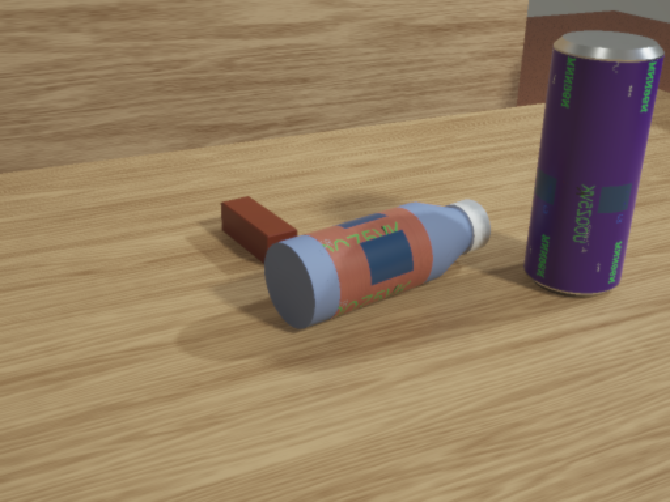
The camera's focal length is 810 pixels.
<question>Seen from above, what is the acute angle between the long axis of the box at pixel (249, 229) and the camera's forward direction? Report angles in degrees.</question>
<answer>Approximately 34°</answer>
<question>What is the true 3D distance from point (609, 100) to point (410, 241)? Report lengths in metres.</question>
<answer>Approximately 0.118 m</answer>
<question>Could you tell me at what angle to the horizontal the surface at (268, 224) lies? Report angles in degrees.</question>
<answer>Approximately 0°</answer>
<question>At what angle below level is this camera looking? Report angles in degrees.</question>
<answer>Approximately 26°</answer>
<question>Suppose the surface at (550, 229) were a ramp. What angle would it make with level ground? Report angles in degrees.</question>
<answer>Approximately 90°</answer>
